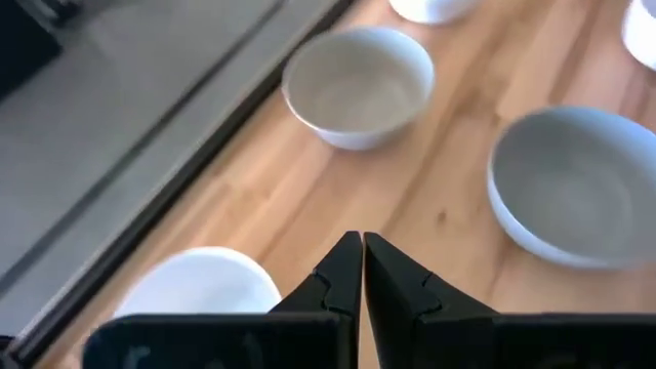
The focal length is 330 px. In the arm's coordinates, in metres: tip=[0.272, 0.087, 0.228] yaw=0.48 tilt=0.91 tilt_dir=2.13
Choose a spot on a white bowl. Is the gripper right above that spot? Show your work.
White bowl: at (359, 76)
Spot straight below the gripper: (368, 342)
Error right in the image ≈ 0.007 m, ignoring height (the point only appears left of the landing spot because of the viewpoint)
Error up in the image ≈ 0.331 m
Image right, in the arm's axes = (cos(yaw), sin(yaw)) = (cos(0.48), sin(0.48)) = (0.887, 0.462)
Image up, in the arm's axes = (-sin(yaw), cos(yaw)) = (-0.462, 0.887)
Move = error right · image right + error up · image up = 0.007 · (0.887, 0.462) + 0.331 · (-0.462, 0.887) = (-0.147, 0.297) m
Target = tip + move = (0.272, 0.087) + (-0.147, 0.297) = (0.125, 0.384) m
Length of the move = √((-0.147)² + 0.297²) = 0.331 m
Lined up (within 0.02 m)? 0.331 ≥ 0.02, so no
